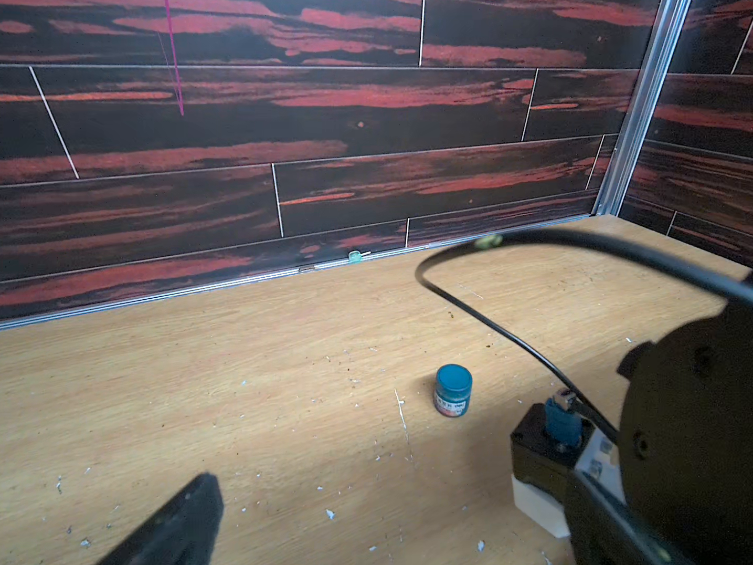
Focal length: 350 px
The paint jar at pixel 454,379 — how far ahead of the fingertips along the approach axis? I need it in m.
Moving straight along its axis, the tool tip reaches the level of the paint jar at pixel 454,379 after 0.185 m.

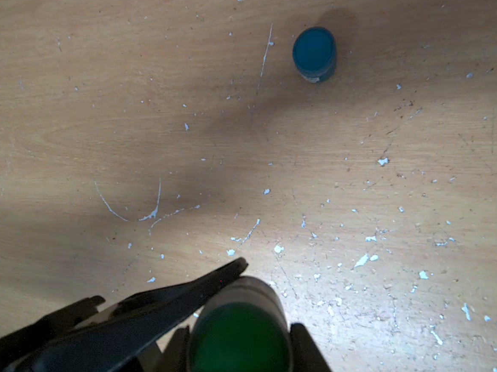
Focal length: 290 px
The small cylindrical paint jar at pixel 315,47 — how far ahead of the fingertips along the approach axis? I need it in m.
Moving straight along its axis, the tool tip reaches the level of the small cylindrical paint jar at pixel 315,47 after 0.177 m.

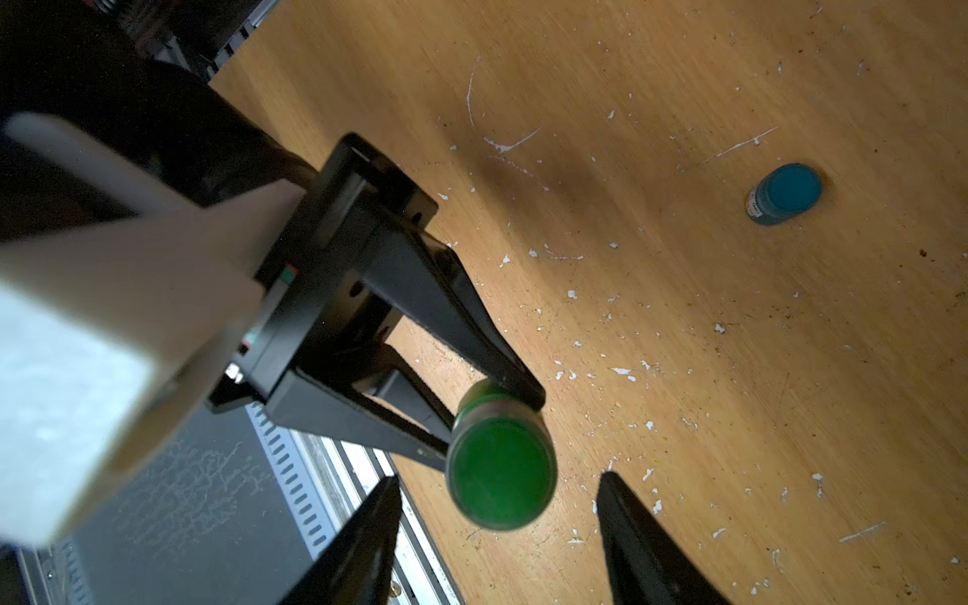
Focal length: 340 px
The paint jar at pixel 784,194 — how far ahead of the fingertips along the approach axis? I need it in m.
Moving straight along its axis, the tool tip reaches the level of the paint jar at pixel 784,194 after 0.175 m.

